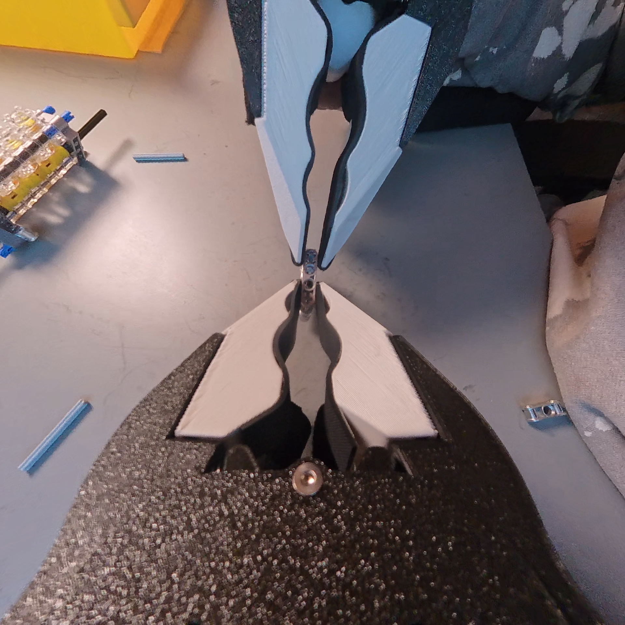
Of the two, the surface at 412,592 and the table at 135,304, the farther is the table at 135,304.
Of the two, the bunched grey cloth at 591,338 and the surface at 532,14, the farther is the surface at 532,14.
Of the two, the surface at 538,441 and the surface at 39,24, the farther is the surface at 39,24.
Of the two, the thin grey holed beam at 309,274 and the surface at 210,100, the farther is the surface at 210,100.
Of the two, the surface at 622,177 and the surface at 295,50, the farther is the surface at 622,177.
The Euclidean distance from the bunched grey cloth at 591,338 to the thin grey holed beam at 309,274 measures 16 cm.
